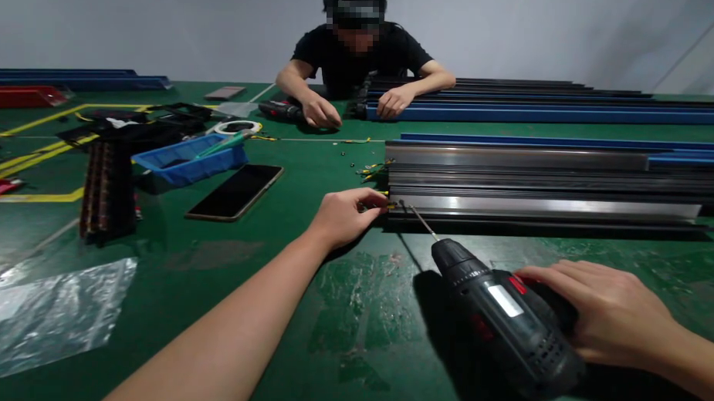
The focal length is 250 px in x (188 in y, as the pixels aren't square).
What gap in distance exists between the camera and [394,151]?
0.456 metres

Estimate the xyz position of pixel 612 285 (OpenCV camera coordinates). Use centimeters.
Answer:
(20.5, 9.2, 17.3)

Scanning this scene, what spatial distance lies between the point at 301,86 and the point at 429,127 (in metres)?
0.379

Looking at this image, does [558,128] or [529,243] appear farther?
[558,128]

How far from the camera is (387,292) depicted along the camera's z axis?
29.3 cm

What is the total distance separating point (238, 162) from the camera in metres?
0.532

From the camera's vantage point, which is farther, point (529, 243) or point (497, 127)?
point (497, 127)

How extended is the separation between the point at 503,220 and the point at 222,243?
1.298 ft

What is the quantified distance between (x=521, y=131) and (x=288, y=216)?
2.197ft

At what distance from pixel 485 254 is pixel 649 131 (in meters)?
0.833

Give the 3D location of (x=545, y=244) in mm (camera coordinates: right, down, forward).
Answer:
(269, 85, 319)

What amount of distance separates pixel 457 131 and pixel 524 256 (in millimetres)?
496

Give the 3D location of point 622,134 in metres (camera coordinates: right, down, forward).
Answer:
(0.765, -0.253, 0.586)

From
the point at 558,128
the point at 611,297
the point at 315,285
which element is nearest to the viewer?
the point at 611,297

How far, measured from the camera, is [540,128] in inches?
25.05

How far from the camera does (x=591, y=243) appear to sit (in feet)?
1.026

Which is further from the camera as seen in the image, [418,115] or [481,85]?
[481,85]

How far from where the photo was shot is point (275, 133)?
0.650 metres

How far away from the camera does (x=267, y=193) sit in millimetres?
451

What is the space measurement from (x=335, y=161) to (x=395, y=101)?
31.9cm

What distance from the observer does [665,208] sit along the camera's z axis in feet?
1.043

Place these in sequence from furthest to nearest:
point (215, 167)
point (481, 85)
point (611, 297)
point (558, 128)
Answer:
point (481, 85) > point (558, 128) > point (215, 167) > point (611, 297)

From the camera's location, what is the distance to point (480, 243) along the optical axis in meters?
0.334
